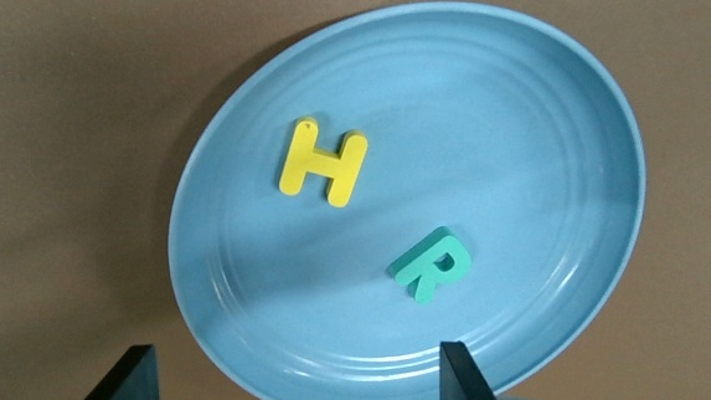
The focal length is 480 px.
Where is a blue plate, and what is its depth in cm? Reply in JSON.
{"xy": [526, 111], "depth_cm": 19.8}
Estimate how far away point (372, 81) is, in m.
0.184
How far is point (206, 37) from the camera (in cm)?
17.5
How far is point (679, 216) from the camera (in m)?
0.241
